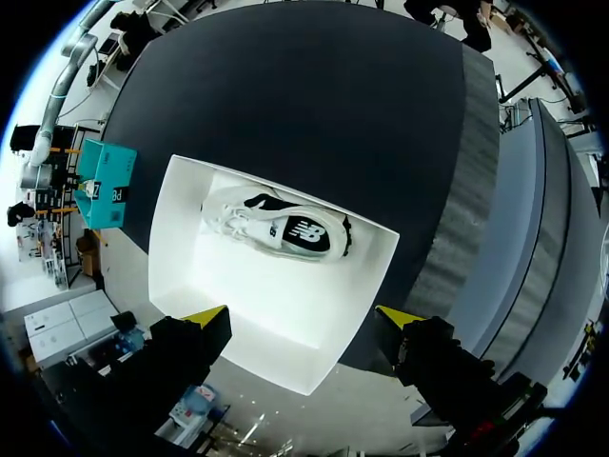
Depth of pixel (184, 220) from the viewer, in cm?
The range from the camera to pixel (184, 220) is 37.3 cm.
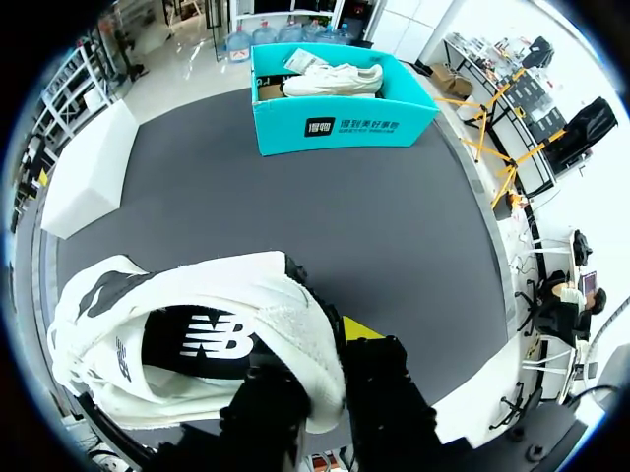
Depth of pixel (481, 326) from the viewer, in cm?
The range from the camera to pixel (481, 326) is 42.6 cm.
